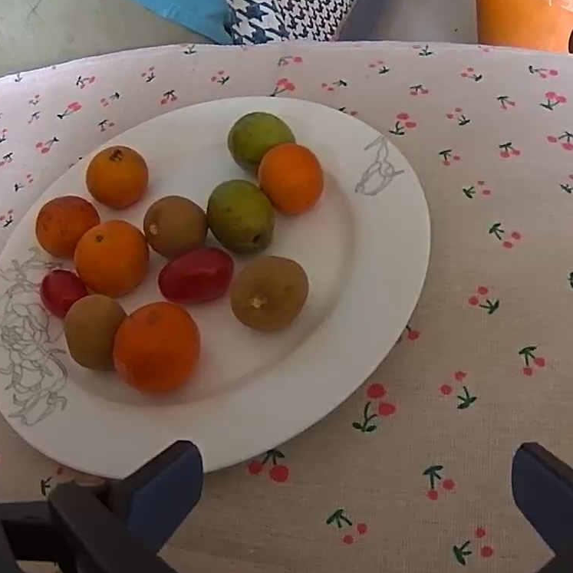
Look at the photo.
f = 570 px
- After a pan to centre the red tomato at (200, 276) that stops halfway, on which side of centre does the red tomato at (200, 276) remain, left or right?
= left
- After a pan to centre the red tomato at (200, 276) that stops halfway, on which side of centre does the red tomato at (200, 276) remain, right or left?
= left
